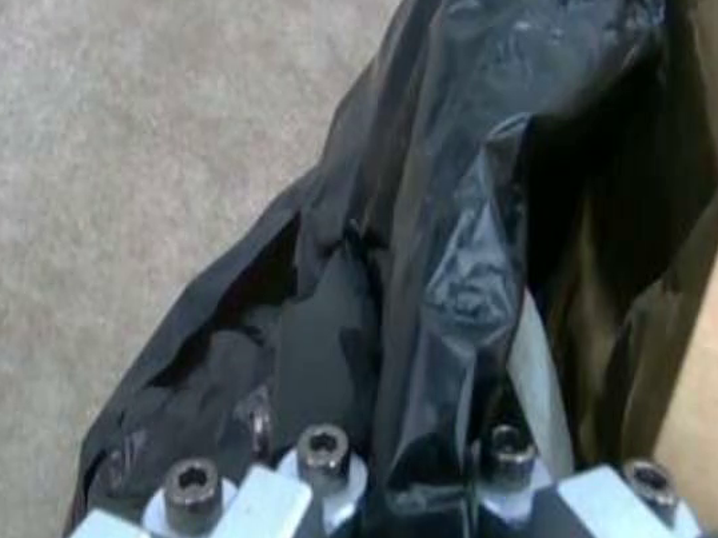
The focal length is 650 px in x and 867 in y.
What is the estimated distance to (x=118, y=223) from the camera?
65.3 centimetres

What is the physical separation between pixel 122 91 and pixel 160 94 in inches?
1.74

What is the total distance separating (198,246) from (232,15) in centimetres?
30.9

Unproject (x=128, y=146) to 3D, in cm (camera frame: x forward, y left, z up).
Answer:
(70.4, 25.1, 10.1)

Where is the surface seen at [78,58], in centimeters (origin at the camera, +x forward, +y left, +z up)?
(73.2, 32.1, 18.1)

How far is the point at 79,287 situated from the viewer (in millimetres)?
603

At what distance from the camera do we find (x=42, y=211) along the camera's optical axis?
0.62 m

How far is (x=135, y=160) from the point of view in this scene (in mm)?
698

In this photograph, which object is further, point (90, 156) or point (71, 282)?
point (90, 156)

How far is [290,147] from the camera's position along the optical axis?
797 mm

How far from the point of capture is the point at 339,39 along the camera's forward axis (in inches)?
36.88

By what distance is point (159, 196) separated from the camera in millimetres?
687

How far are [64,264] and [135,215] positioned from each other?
0.09 meters

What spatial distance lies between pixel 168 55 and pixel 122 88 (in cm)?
7.8

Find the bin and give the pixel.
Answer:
(462, 174)

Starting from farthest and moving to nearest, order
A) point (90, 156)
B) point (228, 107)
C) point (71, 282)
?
point (228, 107) → point (90, 156) → point (71, 282)

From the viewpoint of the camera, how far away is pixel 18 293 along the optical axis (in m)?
0.58
